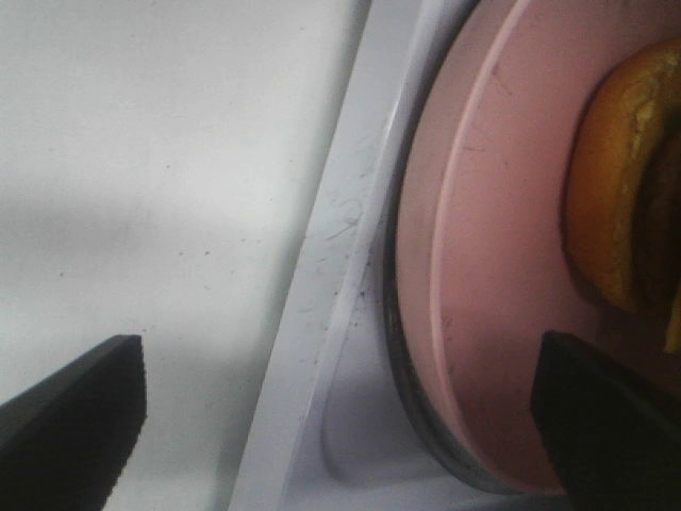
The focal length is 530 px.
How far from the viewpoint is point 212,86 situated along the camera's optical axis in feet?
0.57

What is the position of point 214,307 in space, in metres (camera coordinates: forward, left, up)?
(0.192, 0.046, -0.026)

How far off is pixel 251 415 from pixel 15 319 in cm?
9.3

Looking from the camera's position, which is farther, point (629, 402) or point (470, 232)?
point (470, 232)

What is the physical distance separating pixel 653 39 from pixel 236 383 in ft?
0.71

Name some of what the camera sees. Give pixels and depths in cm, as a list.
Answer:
- plate (499, 266): 20.0 cm
- burger (616, 203): 19.2 cm

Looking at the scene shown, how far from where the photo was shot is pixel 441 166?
0.13 meters

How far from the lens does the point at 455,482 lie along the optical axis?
0.734ft

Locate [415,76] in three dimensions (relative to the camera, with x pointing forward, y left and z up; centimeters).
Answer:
(16.0, -2.2, 4.8)

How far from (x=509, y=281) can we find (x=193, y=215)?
120 millimetres

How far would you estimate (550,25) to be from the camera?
0.608 feet

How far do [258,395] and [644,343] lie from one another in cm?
17.0

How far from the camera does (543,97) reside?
19.4 centimetres

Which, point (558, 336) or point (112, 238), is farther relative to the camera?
point (112, 238)

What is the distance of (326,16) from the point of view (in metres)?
0.19

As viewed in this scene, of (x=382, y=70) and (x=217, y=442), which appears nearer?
(x=382, y=70)

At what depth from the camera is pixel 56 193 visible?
0.16 metres

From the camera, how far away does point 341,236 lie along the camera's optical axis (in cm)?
16.8
